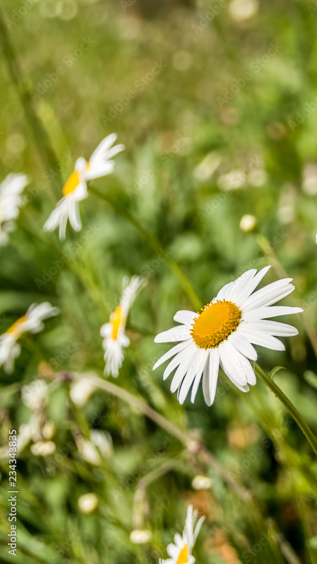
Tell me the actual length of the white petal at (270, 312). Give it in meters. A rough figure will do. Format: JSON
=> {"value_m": 0.02}
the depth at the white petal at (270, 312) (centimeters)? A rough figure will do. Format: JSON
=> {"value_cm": 23}
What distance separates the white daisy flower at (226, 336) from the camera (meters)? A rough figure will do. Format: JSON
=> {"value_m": 0.24}
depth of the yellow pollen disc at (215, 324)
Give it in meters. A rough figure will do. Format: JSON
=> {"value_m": 0.24}
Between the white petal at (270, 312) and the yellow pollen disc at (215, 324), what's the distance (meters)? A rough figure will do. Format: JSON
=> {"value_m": 0.02}
